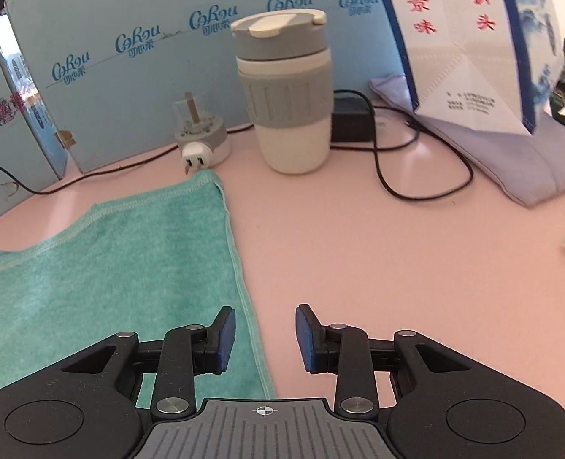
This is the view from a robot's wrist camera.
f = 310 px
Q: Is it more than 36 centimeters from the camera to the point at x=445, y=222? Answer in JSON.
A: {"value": false}
